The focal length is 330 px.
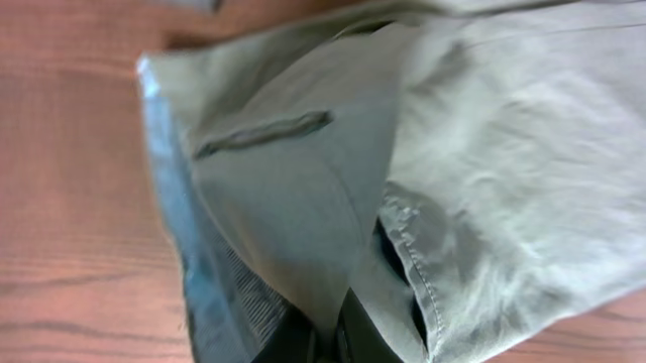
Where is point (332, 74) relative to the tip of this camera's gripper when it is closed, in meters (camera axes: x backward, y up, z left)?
(-0.187, 0.127, -0.007)

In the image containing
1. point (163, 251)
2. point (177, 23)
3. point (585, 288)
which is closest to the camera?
point (177, 23)

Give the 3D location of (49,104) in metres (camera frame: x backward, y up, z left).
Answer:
(-0.283, 0.068, 0.240)

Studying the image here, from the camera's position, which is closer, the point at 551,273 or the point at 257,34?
the point at 257,34

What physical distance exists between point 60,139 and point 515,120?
1.359ft

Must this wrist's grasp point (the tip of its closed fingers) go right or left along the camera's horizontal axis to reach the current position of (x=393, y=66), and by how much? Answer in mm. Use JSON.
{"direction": "right", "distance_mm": 61}

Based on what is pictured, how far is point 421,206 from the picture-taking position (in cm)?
30.9

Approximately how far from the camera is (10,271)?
0.991 ft

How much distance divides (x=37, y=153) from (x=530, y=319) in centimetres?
49.2

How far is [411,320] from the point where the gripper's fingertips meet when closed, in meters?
0.251

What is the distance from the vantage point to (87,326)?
1.026ft

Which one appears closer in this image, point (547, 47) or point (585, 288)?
point (547, 47)

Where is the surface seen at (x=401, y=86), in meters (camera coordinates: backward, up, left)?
(-0.290, 0.085, -0.067)

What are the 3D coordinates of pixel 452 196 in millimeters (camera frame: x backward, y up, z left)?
(-313, -13, -122)

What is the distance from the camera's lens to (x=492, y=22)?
0.291 meters

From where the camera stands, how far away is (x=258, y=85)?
28.4cm

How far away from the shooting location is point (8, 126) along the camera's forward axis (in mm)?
284

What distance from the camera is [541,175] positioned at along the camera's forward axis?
1.028ft

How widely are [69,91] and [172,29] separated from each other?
0.345ft

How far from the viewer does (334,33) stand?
0.923 feet

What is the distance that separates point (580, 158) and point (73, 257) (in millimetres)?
490

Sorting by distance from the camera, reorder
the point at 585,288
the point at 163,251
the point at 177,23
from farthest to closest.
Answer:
the point at 585,288 → the point at 163,251 → the point at 177,23

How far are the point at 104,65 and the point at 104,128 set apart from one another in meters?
0.054

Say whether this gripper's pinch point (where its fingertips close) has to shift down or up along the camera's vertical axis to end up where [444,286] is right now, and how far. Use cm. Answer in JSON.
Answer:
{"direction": "down", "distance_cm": 6.6}

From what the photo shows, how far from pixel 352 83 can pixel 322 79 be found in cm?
2.7

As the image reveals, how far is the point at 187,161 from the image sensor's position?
0.281 m

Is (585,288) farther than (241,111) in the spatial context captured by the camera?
Yes
